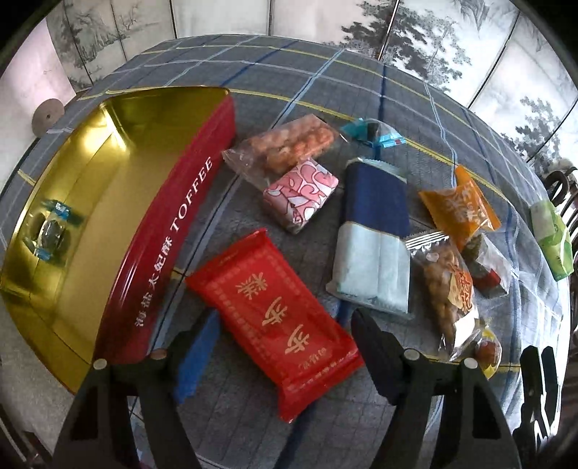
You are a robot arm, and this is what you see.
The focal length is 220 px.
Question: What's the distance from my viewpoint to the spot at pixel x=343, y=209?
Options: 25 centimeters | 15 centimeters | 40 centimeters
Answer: 15 centimeters

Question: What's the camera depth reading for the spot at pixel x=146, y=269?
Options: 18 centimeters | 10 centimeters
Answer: 10 centimeters

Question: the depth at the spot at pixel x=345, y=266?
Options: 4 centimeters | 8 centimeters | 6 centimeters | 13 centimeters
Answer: 13 centimeters

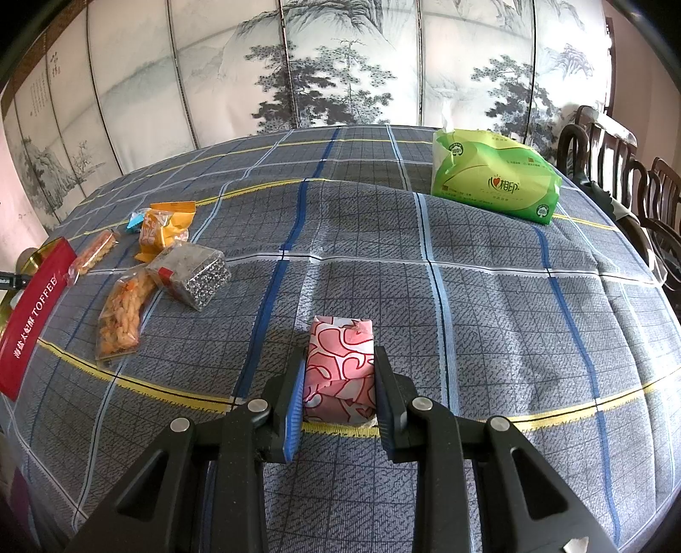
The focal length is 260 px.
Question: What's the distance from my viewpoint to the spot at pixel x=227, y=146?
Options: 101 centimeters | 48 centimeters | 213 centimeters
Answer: 48 centimeters

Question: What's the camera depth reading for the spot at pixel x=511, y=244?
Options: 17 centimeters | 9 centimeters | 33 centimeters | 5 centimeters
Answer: 17 centimeters

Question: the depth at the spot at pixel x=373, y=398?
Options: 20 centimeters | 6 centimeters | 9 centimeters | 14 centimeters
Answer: 9 centimeters

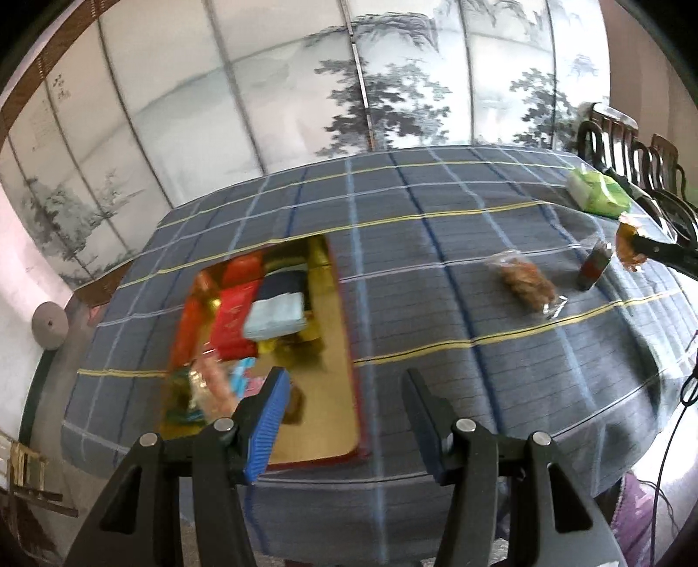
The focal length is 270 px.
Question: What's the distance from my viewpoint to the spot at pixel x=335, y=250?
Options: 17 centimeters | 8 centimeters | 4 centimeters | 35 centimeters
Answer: 35 centimeters

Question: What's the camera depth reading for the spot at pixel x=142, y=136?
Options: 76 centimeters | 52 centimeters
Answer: 76 centimeters

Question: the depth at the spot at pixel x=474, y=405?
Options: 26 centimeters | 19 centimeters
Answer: 19 centimeters

